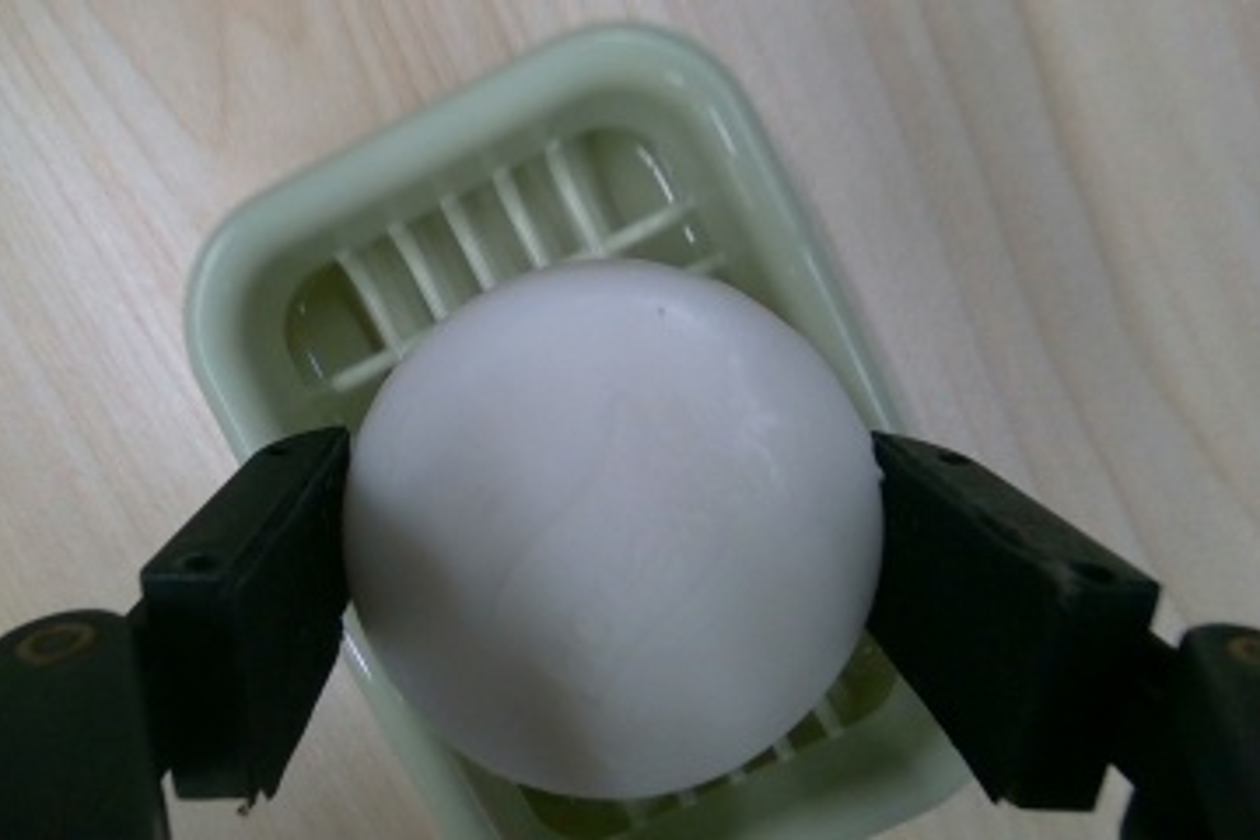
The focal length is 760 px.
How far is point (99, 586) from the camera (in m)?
0.143
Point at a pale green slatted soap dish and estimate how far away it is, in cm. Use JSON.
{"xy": [596, 155], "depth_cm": 11.7}
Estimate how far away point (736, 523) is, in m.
0.071
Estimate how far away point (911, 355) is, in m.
0.136
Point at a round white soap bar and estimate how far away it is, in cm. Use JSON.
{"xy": [614, 516], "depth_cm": 7.1}
